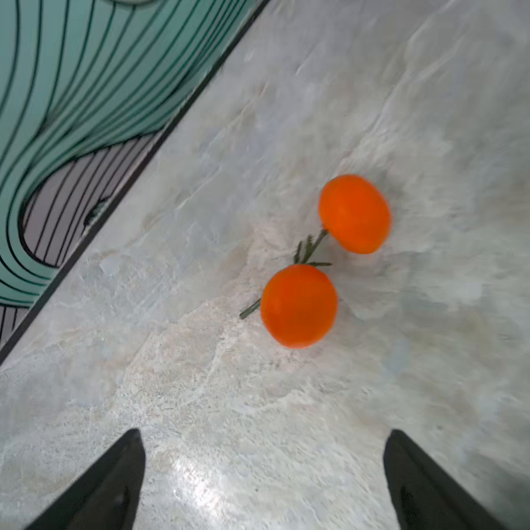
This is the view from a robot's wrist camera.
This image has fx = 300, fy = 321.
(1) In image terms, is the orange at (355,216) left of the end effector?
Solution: no
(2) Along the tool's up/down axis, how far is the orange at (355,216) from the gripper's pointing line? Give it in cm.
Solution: up: 3.8 cm
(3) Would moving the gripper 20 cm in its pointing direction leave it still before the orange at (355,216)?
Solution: no
